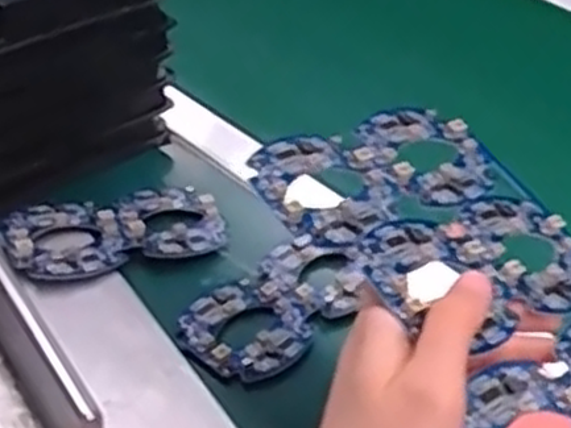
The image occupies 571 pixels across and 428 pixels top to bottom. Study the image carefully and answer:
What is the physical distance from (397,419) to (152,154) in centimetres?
35.6

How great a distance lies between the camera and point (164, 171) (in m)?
0.633

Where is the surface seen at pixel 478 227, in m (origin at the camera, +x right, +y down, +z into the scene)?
(0.085, 0.006, 0.398)

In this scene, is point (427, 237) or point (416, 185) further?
point (416, 185)

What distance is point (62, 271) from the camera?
0.487 metres

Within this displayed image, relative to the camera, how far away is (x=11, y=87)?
505 millimetres

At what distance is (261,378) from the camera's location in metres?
0.457

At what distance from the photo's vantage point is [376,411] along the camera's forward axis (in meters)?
0.315

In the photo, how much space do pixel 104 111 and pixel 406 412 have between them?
1.097 ft

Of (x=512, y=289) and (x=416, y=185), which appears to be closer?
(x=512, y=289)

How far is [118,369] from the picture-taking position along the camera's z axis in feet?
1.463

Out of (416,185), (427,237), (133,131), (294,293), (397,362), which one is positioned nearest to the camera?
(397,362)

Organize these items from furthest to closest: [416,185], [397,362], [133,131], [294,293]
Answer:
[133,131] → [294,293] → [416,185] → [397,362]

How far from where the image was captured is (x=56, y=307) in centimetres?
48.2

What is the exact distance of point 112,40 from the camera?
0.545 m

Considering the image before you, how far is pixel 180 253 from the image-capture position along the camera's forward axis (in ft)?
1.710

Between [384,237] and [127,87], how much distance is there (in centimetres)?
26.6

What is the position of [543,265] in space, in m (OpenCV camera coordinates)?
(0.114, 0.023, 0.397)

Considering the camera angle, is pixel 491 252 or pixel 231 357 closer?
pixel 491 252

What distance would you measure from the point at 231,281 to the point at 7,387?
5.31 inches

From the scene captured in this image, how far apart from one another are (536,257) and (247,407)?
159mm

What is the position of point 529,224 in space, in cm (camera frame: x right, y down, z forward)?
(11.4, 0.5, 41.9)

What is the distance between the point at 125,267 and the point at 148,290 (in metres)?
0.018
